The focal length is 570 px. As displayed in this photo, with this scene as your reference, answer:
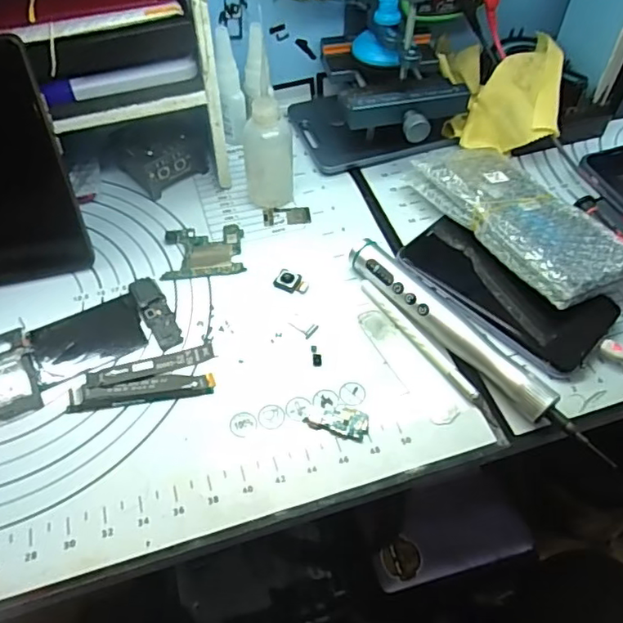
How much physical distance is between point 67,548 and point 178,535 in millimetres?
60

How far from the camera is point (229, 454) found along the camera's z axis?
0.346m

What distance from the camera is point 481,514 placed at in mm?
785

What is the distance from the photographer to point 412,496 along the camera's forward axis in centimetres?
78.8

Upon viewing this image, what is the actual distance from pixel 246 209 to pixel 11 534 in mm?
280

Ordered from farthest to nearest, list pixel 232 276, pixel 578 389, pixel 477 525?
pixel 477 525 > pixel 232 276 > pixel 578 389

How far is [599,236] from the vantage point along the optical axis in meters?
0.412

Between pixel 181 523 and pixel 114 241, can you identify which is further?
pixel 114 241

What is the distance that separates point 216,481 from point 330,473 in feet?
0.220

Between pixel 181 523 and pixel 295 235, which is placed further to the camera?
pixel 295 235

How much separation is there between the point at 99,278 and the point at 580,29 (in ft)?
1.574

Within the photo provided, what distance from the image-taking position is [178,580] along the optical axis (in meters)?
0.731

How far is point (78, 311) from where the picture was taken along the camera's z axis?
410 mm

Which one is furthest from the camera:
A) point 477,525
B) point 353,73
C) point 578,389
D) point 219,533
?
point 477,525

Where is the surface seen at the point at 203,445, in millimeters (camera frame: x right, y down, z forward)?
(-66, 81, 350)

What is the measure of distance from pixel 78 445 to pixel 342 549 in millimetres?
515

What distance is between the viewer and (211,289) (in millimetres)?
420

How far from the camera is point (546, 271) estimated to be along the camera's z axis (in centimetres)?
37.7

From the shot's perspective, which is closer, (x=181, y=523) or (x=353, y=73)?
(x=181, y=523)

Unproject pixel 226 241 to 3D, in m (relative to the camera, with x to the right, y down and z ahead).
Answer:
(-0.066, -0.055, 0.446)

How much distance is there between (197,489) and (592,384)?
0.850ft

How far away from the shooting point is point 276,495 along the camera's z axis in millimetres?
332

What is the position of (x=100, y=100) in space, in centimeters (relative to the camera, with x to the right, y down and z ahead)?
(-14.8, -14.9, 39.9)
